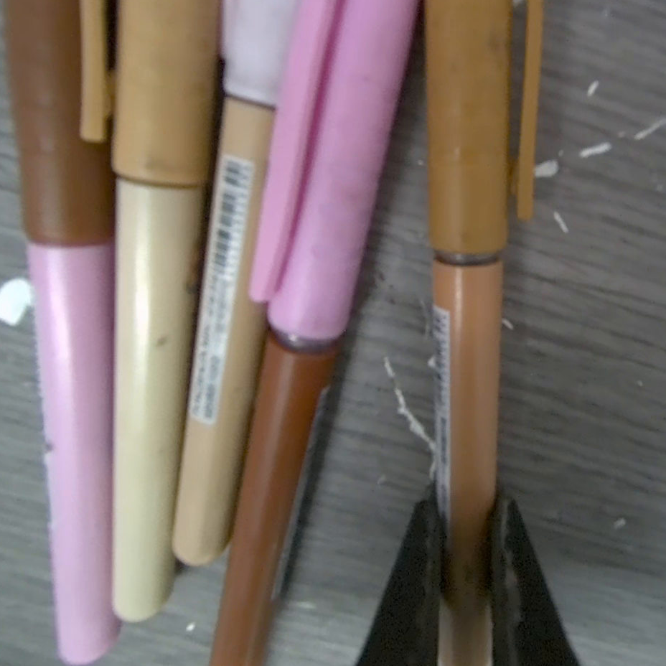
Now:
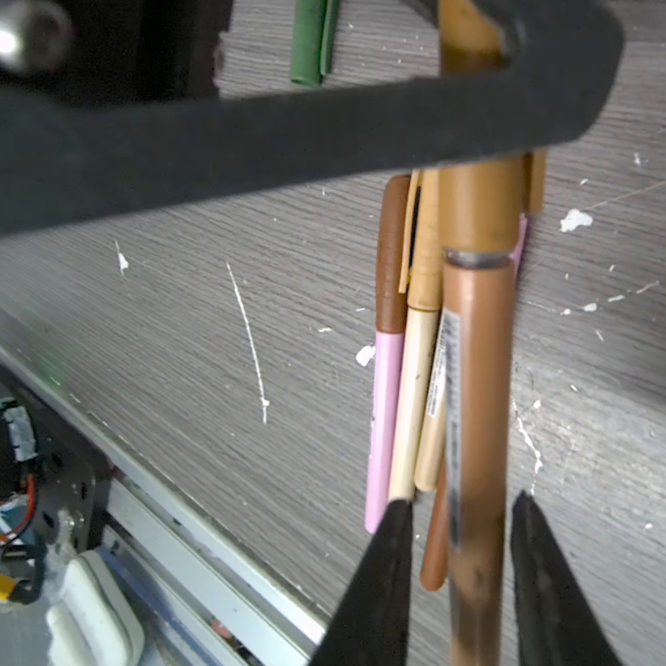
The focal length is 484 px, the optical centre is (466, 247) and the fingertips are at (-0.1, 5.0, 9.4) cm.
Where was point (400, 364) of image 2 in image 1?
[108, 315]
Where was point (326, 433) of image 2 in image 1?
out of view
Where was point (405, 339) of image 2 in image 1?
[117, 255]
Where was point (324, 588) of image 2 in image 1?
out of view
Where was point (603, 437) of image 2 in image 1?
[554, 401]
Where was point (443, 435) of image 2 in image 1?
[236, 456]
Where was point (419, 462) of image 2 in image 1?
[181, 515]
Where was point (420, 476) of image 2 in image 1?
[189, 542]
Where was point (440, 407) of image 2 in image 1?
[223, 402]
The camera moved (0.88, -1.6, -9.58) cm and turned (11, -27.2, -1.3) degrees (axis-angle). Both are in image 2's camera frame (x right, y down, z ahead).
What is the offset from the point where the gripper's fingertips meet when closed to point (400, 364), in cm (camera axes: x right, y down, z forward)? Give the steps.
Same point in image 1: (108, 315)
Lens distortion: small, but non-square pixels can throw off triangulation
Estimated depth ≈ 19.2 cm
Right of the camera ≈ -2.6 cm
Down from the camera ≈ 4.3 cm
Offset = (right, down, depth) - fingertips = (-2.6, 4.3, 19.2) - (-0.1, 5.0, 9.4) = (-2.5, -0.7, 9.8) cm
Between the fingers? no
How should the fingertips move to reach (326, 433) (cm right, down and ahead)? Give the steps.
Same point in image 1: out of view, so can't triangulate
Estimated depth ≈ 22.0 cm
Right of the camera ≈ -6.3 cm
Down from the camera ≈ 7.9 cm
Offset = (right, down, depth) - fingertips = (-6.3, 7.9, 22.0) - (-0.1, 5.0, 9.4) = (-6.2, 2.9, 12.6) cm
Between the fingers? no
